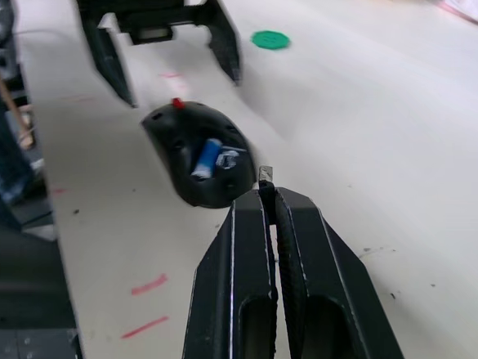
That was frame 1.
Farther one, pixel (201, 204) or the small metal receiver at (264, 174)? Pixel (201, 204)
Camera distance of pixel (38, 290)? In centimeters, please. Approx. 35.0 cm
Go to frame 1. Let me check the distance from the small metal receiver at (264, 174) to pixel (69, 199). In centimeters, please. Approx. 15.0 cm
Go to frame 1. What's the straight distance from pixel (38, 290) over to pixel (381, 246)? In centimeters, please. Approx. 35.7 cm
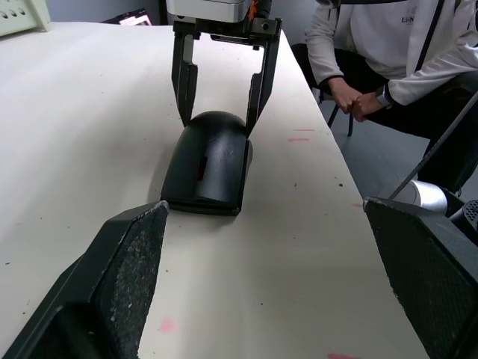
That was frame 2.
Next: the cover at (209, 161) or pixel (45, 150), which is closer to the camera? The cover at (209, 161)
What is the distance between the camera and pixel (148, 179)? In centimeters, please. Approx. 23.7 cm
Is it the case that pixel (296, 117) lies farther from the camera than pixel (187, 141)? Yes
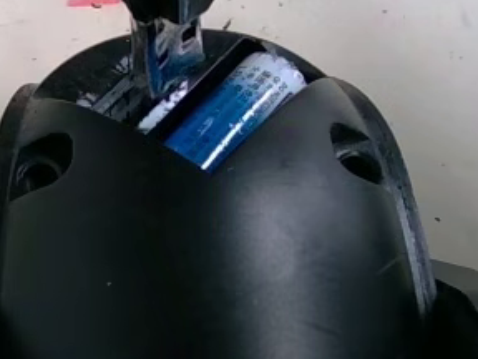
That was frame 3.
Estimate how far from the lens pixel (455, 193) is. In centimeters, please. Approx. 11.9 cm
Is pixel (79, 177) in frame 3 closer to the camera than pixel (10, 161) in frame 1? Yes
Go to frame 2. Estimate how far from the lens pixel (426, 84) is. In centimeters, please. Approx. 84.9 cm
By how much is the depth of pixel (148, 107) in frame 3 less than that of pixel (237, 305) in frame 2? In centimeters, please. 6.3 cm
